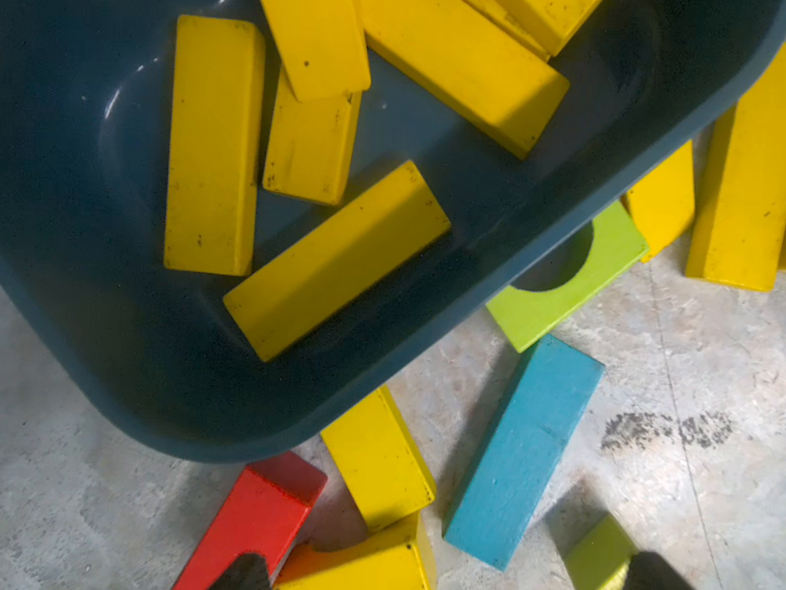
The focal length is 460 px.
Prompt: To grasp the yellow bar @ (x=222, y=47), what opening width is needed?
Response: The real-world width of the yellow bar @ (x=222, y=47) is close to 3.2 cm.

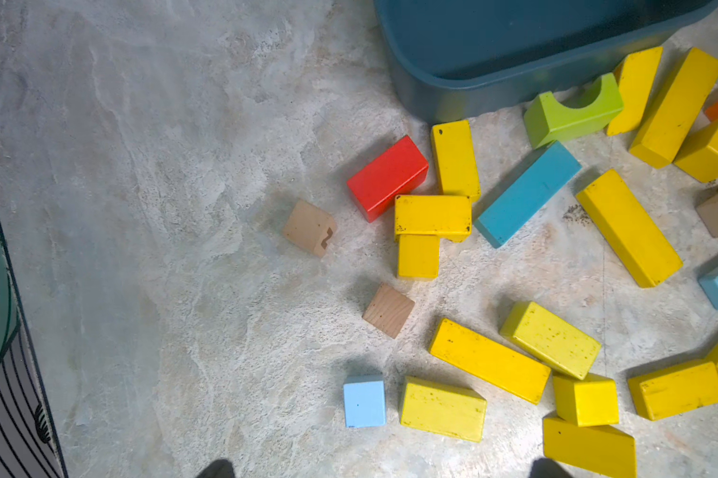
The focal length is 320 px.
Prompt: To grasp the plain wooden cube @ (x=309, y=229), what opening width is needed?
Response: The real-world width of the plain wooden cube @ (x=309, y=229) is close to 3.3 cm.

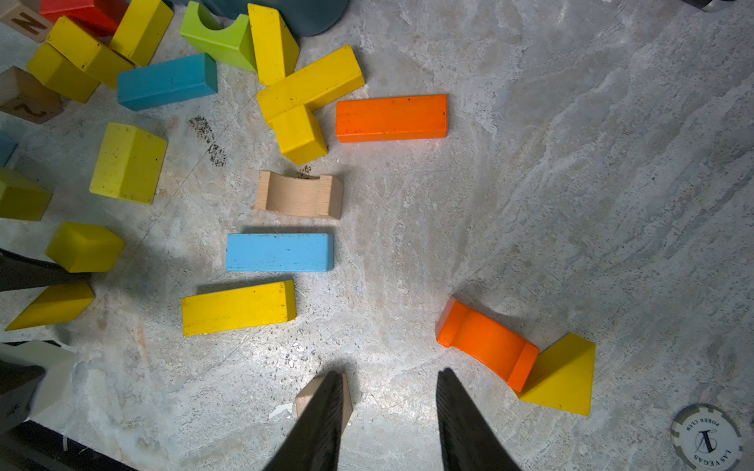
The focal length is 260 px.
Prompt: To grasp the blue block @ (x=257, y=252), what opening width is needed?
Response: The real-world width of the blue block @ (x=257, y=252) is close to 2.8 cm.

